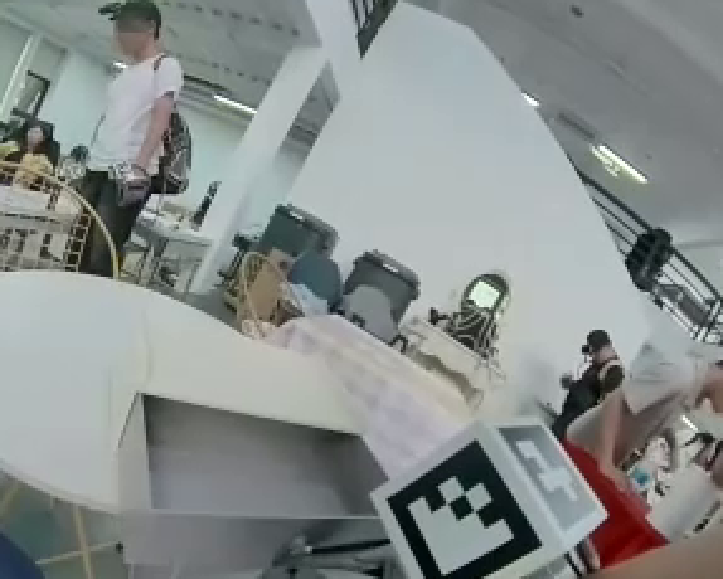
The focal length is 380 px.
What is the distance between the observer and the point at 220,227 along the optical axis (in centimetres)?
312.1

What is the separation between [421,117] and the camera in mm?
3889

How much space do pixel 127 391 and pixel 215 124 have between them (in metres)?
6.462

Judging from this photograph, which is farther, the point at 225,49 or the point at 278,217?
the point at 225,49

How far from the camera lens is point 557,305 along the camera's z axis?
3791 mm

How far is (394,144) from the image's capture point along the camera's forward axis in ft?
12.787

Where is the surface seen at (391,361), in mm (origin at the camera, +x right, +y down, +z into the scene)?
(106, 239, 1284)

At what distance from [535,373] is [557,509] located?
13.400 feet

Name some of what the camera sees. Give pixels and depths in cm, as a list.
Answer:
- box (240,464): 31.3 cm

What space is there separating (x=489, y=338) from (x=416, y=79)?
266.9 centimetres

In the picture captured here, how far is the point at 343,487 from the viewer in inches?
14.11

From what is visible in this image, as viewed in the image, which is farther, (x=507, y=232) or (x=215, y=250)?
(x=507, y=232)

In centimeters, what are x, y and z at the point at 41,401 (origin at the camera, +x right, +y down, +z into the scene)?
(-26.9, 8.2, 24.3)

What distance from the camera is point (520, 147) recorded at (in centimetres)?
382.7

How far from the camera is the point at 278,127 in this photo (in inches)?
123.36

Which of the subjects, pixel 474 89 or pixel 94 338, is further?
pixel 474 89

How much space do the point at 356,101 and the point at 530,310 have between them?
2707mm

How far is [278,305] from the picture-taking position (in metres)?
2.631
